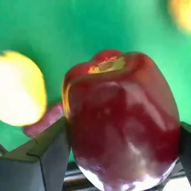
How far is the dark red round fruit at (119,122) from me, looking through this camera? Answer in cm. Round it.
7cm.
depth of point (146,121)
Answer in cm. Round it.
7cm.
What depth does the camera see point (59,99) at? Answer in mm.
200mm.
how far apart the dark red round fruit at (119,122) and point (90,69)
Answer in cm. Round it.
3cm.
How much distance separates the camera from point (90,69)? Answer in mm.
89mm.
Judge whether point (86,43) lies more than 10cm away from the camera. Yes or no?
Yes.
